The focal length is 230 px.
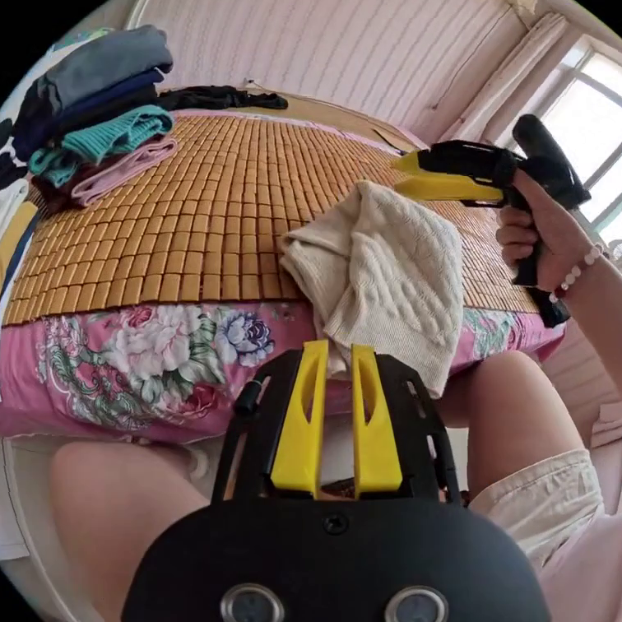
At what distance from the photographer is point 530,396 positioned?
1.061 feet

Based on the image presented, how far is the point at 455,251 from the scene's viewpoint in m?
0.398

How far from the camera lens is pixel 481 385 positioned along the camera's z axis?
1.455ft

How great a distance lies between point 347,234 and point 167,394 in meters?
0.383

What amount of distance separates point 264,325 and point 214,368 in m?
0.095

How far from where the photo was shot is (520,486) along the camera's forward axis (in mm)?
194

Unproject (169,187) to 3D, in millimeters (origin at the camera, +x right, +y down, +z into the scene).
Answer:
(-343, -302, 469)

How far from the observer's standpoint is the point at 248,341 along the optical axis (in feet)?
1.066

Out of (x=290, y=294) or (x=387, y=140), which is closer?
(x=290, y=294)

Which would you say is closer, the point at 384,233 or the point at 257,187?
the point at 384,233

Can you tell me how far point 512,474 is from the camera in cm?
22.0

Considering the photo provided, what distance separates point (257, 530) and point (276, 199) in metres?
0.589

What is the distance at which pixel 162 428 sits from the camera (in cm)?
32.8

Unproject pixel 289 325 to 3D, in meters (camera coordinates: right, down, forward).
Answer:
(-0.034, 0.022, 0.357)

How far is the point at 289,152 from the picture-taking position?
2.442ft

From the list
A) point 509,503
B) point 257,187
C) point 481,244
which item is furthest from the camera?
point 481,244

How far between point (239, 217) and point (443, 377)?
1.651ft

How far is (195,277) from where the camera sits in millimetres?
350

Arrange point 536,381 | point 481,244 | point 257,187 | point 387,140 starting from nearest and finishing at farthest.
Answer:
1. point 536,381
2. point 257,187
3. point 481,244
4. point 387,140

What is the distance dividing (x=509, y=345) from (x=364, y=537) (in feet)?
2.624

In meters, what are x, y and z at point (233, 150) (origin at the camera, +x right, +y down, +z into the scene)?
(-0.267, -0.527, 0.652)

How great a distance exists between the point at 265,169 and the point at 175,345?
57.0cm

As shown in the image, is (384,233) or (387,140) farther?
(387,140)
